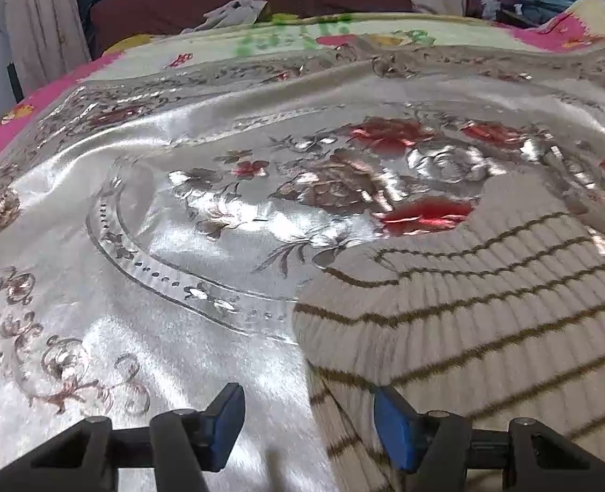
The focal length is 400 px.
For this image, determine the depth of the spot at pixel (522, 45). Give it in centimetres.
77.9

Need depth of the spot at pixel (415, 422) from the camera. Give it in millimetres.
98

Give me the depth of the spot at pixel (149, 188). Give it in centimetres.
35.8

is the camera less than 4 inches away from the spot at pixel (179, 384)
no

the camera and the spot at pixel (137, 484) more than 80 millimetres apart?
yes

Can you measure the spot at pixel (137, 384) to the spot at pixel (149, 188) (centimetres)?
20.8

